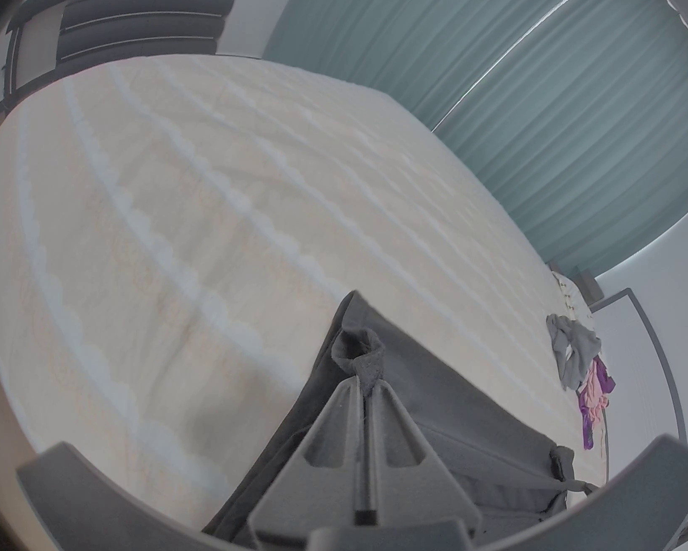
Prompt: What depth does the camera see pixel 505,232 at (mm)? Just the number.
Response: 691

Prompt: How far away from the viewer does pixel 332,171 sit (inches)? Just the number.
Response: 10.5

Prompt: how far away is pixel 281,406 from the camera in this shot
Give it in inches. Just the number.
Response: 4.7

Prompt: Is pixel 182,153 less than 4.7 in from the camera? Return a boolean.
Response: false

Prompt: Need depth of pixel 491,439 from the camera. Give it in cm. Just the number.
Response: 16.2

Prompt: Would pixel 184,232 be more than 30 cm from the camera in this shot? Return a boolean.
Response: false

